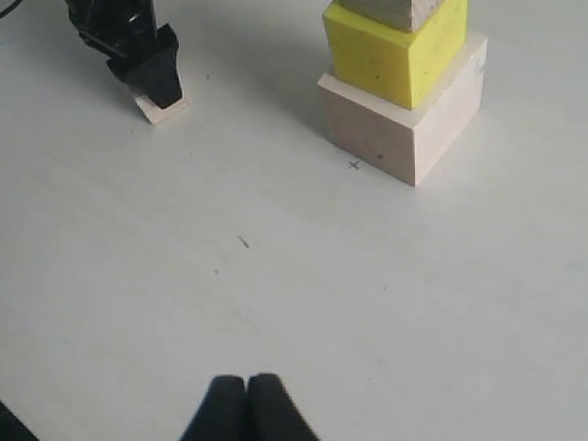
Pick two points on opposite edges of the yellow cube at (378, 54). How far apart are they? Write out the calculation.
Physical size: about 7.9 cm
Edge pixels: (333, 57), (458, 49)
Apparent size = sqrt((458 - 333)^2 + (57 - 49)^2) = 125 px
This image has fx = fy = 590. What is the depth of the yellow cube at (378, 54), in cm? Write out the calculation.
Depth = focal length * physical size / apparent size = 590 * 7.9 / 125 = 37.3 cm
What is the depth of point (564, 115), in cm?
43.4
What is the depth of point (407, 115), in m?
0.383
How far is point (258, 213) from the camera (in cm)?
47.7
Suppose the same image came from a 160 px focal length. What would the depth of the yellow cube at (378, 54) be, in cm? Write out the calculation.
Depth = focal length * physical size / apparent size = 160 * 7.9 / 125 = 10.1 cm
